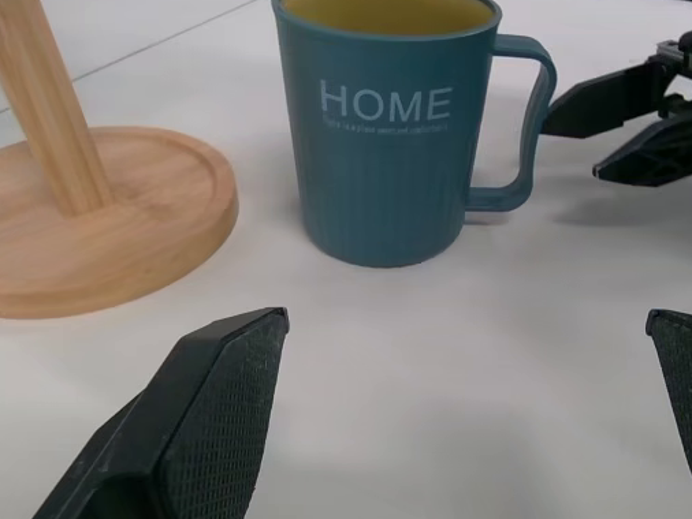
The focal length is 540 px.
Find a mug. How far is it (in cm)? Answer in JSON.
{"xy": [384, 115], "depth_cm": 17.9}
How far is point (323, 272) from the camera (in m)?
0.225
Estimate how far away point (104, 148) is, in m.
0.259
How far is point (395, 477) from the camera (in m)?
0.158
